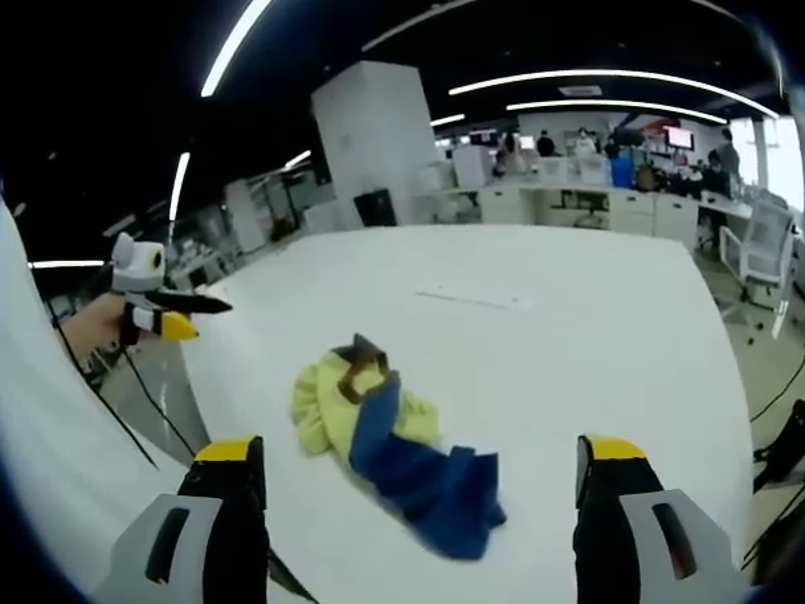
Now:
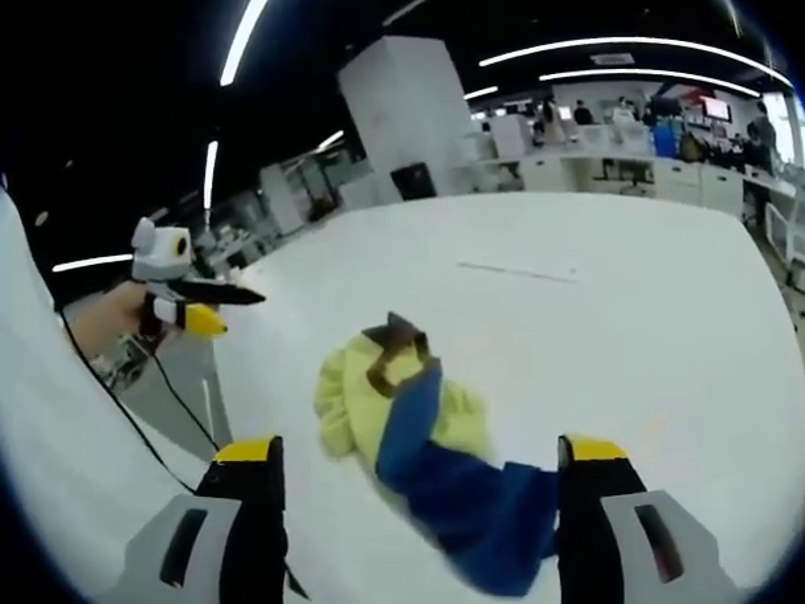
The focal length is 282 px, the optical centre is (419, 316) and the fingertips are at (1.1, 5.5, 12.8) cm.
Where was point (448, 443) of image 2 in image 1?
[406, 435]
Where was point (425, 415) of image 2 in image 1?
[388, 416]
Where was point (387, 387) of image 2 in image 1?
[355, 396]
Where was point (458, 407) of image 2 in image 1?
[415, 410]
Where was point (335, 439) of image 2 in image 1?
[312, 440]
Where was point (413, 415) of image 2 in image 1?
[378, 416]
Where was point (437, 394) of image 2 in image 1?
[397, 400]
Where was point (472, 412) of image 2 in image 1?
[425, 413]
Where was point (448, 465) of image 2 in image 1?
[407, 453]
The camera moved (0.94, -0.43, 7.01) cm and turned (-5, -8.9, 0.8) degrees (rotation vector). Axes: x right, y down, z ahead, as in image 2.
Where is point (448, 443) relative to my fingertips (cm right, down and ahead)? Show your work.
Match in image 1: (406, 435)
Lens distortion: small
With the camera's turn undone = (406, 435) rotated by (5, 8.9, -0.8) degrees = (451, 407)
Parallax in y = 407 − 443 = -36 px
Pixels from centre = 407 − 316 = 91 px
Depth = (focal length × move down − pixels from centre × move ahead) / parallax = (282 × (-0.43) − 91 × 7.01) / (-36) = (-121.26 − 637.91) / (-36) = -759.17 / (-36) = 21.1 cm
Right of the camera ≈ 2.3 cm
Down from the camera ≈ 10.2 cm
Offset = (right, down, depth) − fingertips = (2.3, 10.2, 21.1) − (1.1, 5.5, 12.8) = (1.2, 4.7, 8.3) cm
Between the fingers? no
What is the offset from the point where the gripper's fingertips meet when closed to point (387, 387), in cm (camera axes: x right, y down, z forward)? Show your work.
Match in image 1: (355, 396)
Lens distortion: too large to triangulate
Depth ≈ 31.3 cm
Right of the camera ≈ -3.7 cm
Down from the camera ≈ 8.1 cm
Offset = (right, down, depth) − fingertips = (-3.7, 8.1, 31.3) − (1.1, 5.5, 12.8) = (-4.8, 2.6, 18.5) cm
Between the fingers? no
